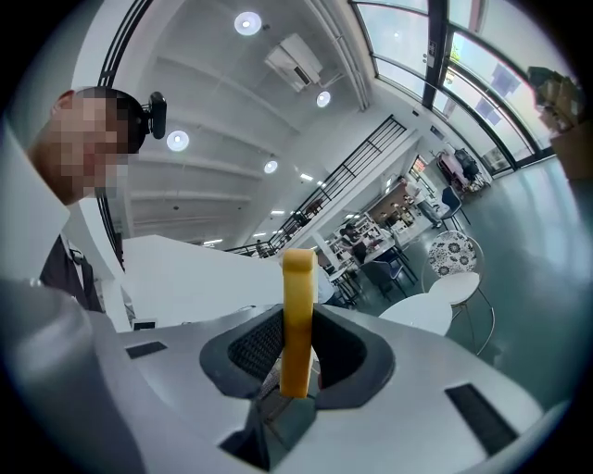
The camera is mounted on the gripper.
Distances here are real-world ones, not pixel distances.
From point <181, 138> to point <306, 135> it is 4.657 m.
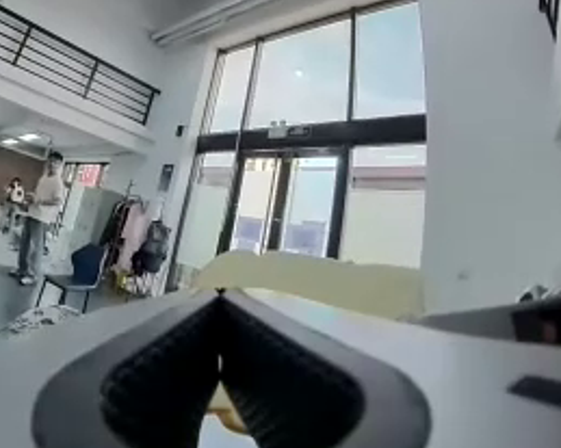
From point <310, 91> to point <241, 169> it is 1.488 m.
